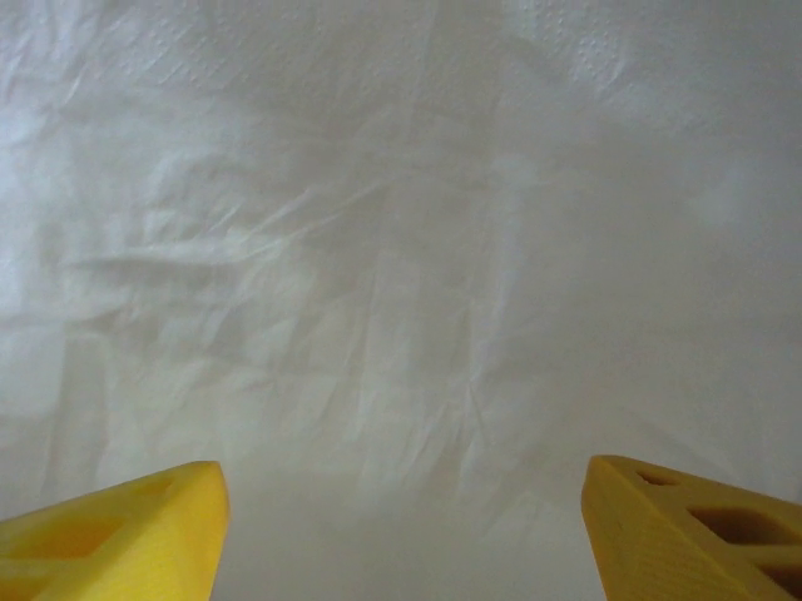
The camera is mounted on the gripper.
Q1. How far to go forward till I'm level with the white sheet @ (394, 257)? Use inches.
A1. 0.7 inches

Q2. Distance and direction, both horizontal and vertical, from the gripper's aim to the white sheet @ (394, 257)?
a: left 0.1 inches, then up 1.6 inches b: left 0.1 inches, then down 1.6 inches
A2. a

